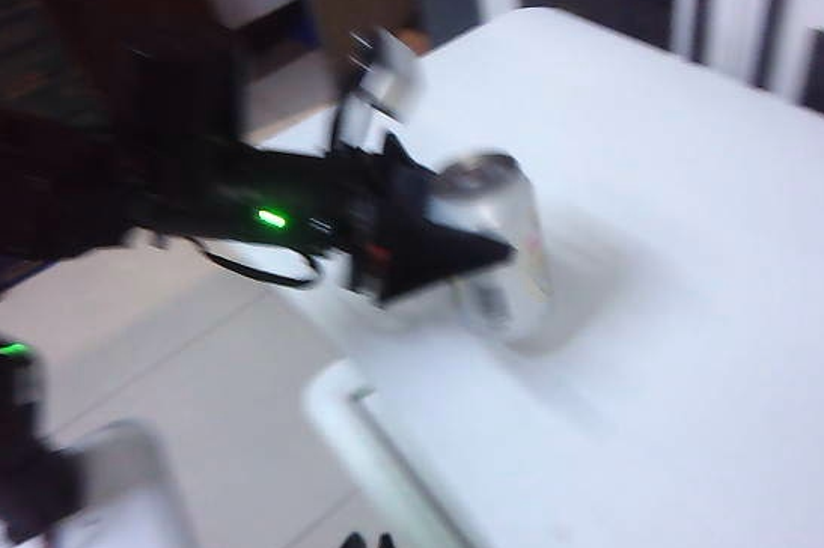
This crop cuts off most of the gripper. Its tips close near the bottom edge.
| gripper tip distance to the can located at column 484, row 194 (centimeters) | 30.9 |
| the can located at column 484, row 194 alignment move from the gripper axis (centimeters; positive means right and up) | 3.3, -8.3 |
